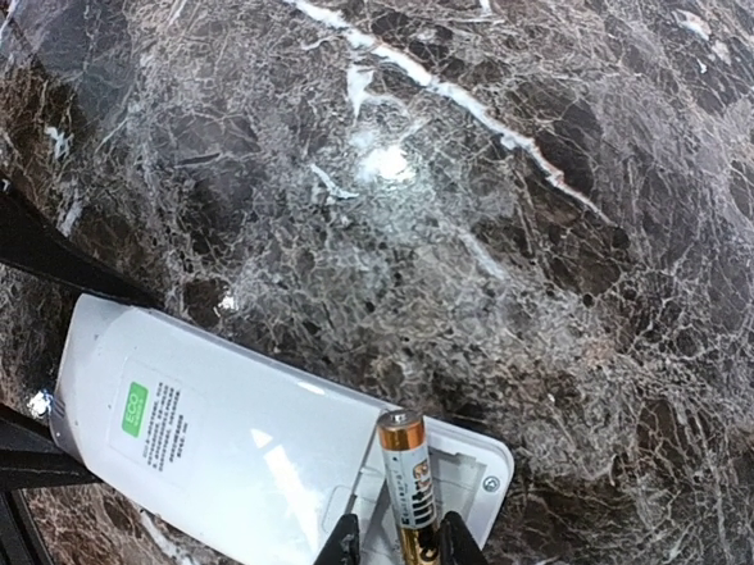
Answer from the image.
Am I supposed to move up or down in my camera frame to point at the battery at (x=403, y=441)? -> Up, toward the battery.
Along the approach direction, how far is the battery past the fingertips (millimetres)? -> The battery is 6 mm ahead.
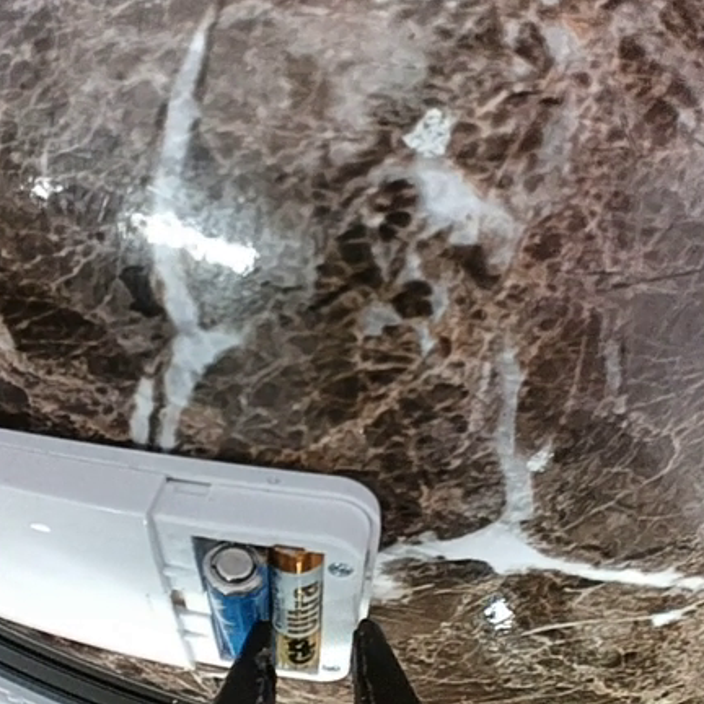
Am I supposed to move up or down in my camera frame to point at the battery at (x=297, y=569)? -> Up, toward the battery at (x=297, y=569).
